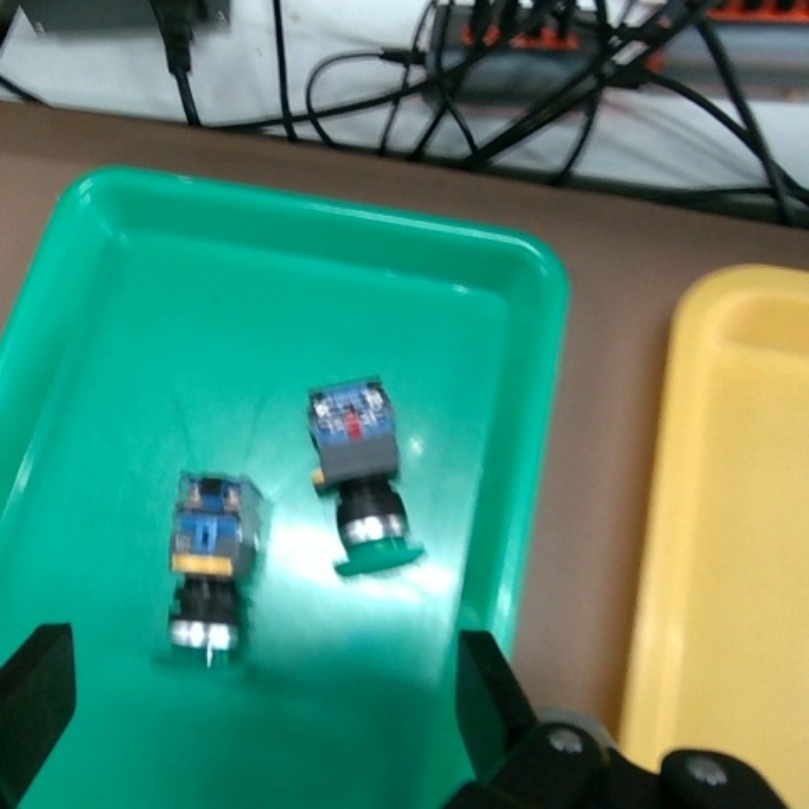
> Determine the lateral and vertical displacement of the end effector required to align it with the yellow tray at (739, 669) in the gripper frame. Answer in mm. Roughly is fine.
Right: 182 millimeters; down: 57 millimeters
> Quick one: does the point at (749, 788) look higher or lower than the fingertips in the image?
Lower
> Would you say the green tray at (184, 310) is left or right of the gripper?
Left
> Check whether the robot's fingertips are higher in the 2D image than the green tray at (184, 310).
No
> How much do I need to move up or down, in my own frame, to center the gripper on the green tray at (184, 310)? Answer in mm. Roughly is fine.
Up: 89 millimeters
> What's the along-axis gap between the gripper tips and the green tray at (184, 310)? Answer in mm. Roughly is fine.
About 177 millimeters
